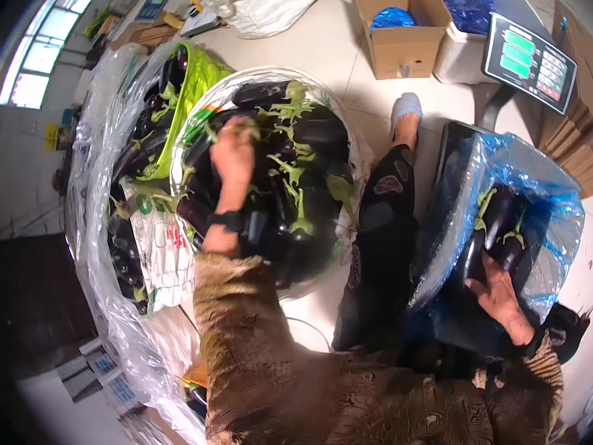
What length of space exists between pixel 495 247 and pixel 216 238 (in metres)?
0.534

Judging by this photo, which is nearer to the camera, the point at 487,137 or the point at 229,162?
the point at 487,137

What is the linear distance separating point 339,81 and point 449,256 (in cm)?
66.2

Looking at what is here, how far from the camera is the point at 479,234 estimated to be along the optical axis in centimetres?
31.9

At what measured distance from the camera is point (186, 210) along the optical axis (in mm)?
488

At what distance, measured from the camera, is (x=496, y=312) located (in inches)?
9.03

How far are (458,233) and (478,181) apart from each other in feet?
0.286

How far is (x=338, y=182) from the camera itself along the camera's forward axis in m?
0.383

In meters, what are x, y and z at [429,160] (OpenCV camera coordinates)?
(0.393, -0.182, 0.577)

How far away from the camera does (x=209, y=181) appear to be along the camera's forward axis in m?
0.603

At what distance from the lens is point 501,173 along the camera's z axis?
264 millimetres

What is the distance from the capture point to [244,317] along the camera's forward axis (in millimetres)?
298

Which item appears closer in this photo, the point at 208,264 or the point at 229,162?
the point at 208,264

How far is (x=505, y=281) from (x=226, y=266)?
447 millimetres

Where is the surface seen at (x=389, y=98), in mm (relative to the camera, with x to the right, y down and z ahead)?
(288, -394, 601)

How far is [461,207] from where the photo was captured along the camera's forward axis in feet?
0.848

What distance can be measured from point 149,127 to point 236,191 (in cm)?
64.7

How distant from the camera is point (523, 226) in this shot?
30.3 cm

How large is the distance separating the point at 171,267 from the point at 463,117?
1121mm

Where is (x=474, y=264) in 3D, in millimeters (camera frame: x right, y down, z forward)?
(333, 87, 327)
